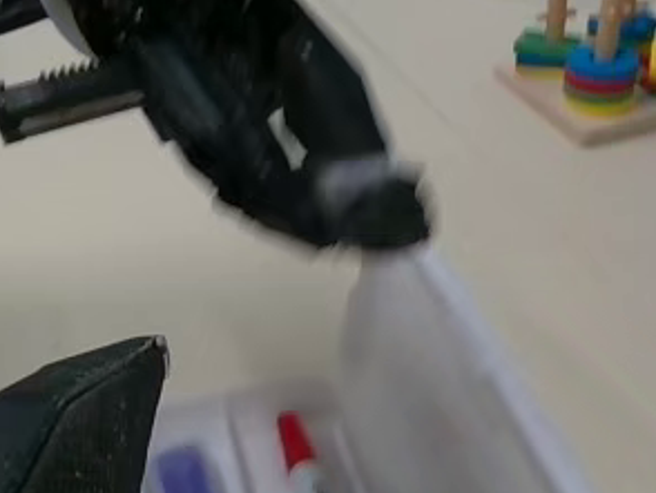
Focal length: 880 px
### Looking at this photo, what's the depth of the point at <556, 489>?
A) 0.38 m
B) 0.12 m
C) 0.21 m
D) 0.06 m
C) 0.21 m

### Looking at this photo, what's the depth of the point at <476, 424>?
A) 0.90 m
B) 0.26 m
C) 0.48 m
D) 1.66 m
B) 0.26 m

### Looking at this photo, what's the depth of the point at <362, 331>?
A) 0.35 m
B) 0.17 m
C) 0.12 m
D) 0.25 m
A) 0.35 m

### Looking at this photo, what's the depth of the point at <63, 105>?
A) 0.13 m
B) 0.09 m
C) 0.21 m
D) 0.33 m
C) 0.21 m

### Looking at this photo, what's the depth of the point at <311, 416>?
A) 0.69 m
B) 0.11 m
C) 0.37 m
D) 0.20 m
C) 0.37 m

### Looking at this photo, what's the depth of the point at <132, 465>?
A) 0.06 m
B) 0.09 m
B) 0.09 m

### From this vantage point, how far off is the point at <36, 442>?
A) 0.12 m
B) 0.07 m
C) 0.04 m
B) 0.07 m

